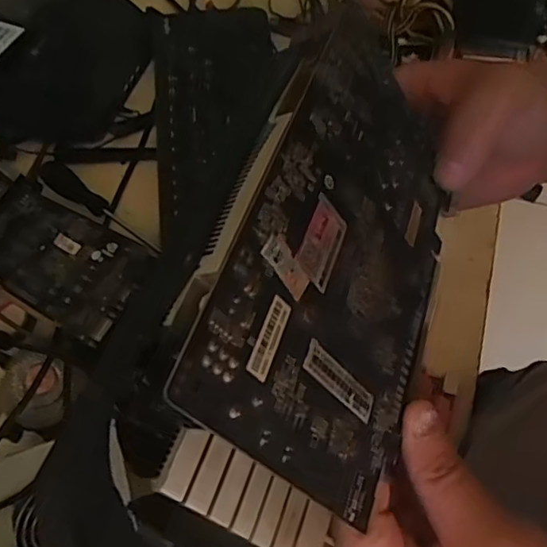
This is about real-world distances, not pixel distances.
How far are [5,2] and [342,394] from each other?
0.689m

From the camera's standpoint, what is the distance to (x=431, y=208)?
0.841 feet

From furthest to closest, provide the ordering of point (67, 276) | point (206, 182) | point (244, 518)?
point (206, 182)
point (67, 276)
point (244, 518)

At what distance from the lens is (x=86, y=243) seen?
558mm

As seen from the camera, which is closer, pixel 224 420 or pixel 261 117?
pixel 224 420

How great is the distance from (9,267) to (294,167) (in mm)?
476

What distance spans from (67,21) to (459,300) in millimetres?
557

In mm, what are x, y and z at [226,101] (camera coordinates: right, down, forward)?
(-52, -193, 640)

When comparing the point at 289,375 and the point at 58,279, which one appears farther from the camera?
the point at 58,279

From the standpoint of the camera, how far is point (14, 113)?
0.653 m

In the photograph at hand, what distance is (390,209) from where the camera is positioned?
22.4cm

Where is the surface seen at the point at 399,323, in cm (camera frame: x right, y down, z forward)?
(4.9, 1.9, 21.8)

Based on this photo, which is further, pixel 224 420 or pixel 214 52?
pixel 214 52

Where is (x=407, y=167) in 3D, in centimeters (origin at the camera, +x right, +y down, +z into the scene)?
(5.8, -4.6, 24.1)

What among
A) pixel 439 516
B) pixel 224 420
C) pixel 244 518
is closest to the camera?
pixel 224 420

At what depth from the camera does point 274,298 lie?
0.167 metres

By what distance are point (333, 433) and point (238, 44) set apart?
1.902ft

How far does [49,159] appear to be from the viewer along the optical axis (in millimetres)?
642

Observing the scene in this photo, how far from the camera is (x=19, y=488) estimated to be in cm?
47.7

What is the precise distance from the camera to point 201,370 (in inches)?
5.62

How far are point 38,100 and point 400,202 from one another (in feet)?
1.822

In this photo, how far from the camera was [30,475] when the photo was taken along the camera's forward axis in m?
0.479
